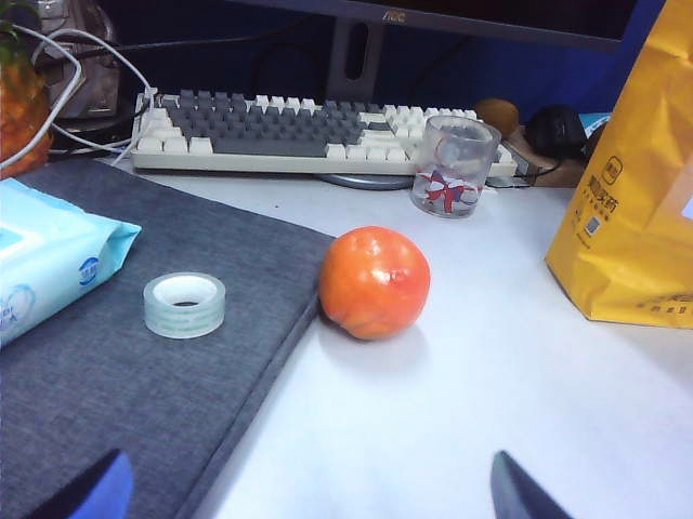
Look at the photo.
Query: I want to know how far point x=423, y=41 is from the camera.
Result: About 66.9 cm
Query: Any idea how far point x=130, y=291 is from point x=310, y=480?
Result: About 16.6 cm
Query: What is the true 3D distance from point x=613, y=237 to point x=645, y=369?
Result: About 10.2 cm
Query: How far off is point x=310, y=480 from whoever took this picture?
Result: About 25.1 cm
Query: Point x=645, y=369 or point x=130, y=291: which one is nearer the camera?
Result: Point x=130, y=291
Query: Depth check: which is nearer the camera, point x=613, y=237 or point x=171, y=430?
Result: Point x=171, y=430
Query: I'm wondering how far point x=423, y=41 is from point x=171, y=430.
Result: About 60.3 cm
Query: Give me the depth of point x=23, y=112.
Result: About 39.8 cm
